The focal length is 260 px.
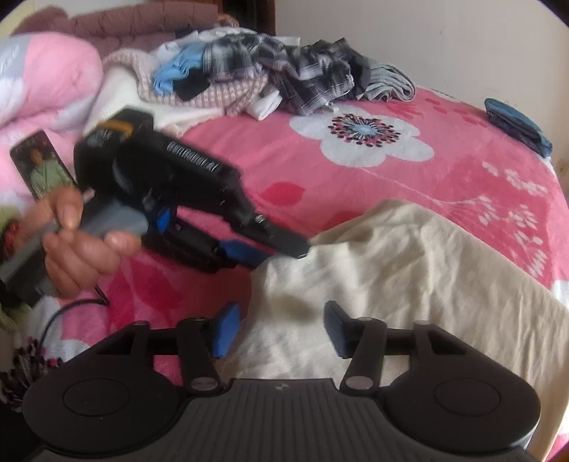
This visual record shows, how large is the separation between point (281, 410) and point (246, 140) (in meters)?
0.391

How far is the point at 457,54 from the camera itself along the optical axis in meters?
0.935

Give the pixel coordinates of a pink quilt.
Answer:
(46,78)

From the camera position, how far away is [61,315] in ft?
0.671

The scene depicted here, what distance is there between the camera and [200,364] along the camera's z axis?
6.6 centimetres

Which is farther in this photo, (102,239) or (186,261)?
(186,261)

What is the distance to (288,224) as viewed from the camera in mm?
271

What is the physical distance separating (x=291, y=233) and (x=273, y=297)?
0.139 ft

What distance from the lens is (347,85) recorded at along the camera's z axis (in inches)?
16.30

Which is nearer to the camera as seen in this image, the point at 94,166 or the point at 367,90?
the point at 94,166

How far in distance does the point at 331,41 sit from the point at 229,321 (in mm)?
1913

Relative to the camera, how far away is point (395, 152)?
36.6 centimetres

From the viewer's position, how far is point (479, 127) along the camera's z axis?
1.610 feet

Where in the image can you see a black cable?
(64,309)

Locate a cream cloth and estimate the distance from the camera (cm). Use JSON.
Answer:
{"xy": [409, 267], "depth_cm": 17.9}

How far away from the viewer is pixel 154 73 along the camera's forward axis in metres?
0.349

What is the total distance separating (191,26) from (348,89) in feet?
1.797

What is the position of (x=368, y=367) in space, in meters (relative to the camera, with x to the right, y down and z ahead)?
(0.024, 0.034, 0.066)

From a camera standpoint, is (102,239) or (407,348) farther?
(102,239)

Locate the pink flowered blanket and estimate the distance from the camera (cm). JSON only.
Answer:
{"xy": [356, 185], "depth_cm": 31.3}

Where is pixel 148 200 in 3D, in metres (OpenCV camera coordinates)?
(-0.094, -0.031, 0.169)
